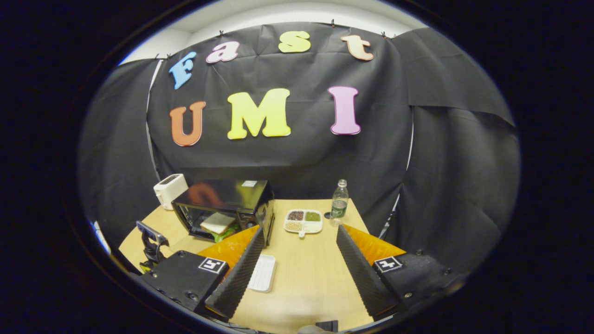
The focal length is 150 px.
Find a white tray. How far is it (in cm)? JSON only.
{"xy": [310, 226], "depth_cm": 55.7}
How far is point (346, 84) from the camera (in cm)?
63.2
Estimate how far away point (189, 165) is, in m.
0.742
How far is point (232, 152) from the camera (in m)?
0.749
